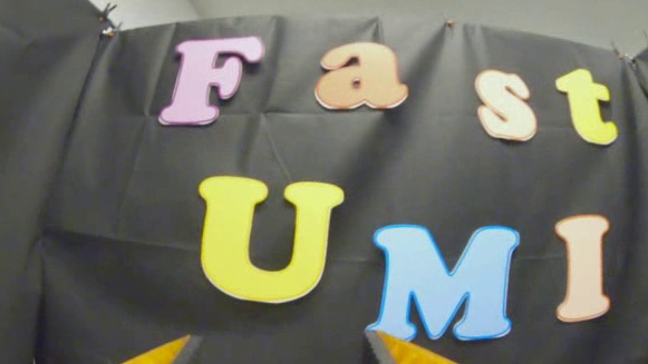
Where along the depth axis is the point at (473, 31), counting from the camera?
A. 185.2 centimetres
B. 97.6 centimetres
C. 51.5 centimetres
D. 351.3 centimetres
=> B
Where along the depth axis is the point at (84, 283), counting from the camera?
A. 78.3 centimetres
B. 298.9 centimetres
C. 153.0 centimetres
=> A
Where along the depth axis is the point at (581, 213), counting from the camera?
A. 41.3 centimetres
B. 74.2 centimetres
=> B
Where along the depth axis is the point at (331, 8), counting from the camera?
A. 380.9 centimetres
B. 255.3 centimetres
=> B
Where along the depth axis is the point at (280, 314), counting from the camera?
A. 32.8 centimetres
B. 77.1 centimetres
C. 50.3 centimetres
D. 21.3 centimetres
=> B
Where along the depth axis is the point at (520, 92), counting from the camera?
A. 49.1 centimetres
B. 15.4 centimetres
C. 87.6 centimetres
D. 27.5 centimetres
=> C
